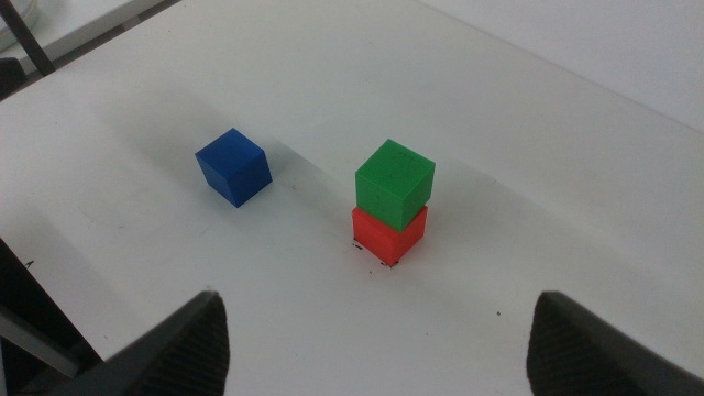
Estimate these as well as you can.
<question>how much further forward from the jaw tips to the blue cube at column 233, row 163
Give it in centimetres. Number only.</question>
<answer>38.0</answer>
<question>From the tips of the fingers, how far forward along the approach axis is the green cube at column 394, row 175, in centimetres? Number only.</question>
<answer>28.9</answer>
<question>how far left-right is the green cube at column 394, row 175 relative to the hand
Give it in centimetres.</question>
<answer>right: 2.7</answer>
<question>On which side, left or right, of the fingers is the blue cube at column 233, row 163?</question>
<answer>left</answer>
